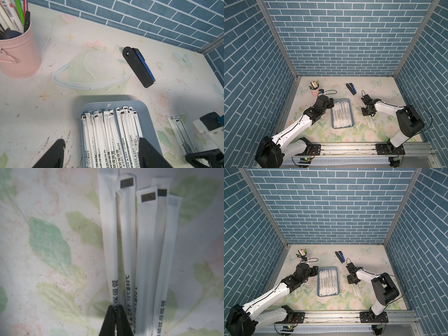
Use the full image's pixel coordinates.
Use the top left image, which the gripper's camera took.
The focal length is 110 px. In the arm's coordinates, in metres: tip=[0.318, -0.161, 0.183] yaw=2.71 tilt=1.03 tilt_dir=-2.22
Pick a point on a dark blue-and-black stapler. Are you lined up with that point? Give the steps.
Dark blue-and-black stapler: at (138, 67)
Where the gripper would land if lowered vertically: (74, 143)
Offset right in the image ~ 0.195 m
Offset up in the image ~ 0.221 m
Image right, in the arm's axes = (cos(yaw), sin(yaw)) = (cos(2.71), sin(2.71)) = (-0.908, 0.418)
Image up, in the arm's axes = (-sin(yaw), cos(yaw)) = (-0.418, -0.908)
Move = offset right * image right + offset up * image up = 0.195 * (-0.908, 0.418) + 0.221 * (-0.418, -0.908) = (-0.269, -0.119) m
Goal = tip + move = (0.318, -0.161) + (-0.269, -0.119) = (0.049, -0.280) m
Distance to move = sqrt((-0.269)**2 + (-0.119)**2) = 0.294 m
Lined up (within 0.02 m)? 0.294 >= 0.02, so no
